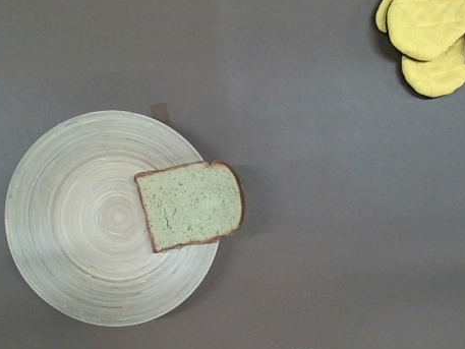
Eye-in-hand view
Input: Edge to edge, how wide is the bread (m)? A rough figure will do.
Output: ~0.14m
Input: distance from camera to the plate (m)? A rough figure will do.
Output: ~0.57m
Input: For this image, determine the depth of the bread. In m, please. A rough figure will do.
Output: ~0.53m
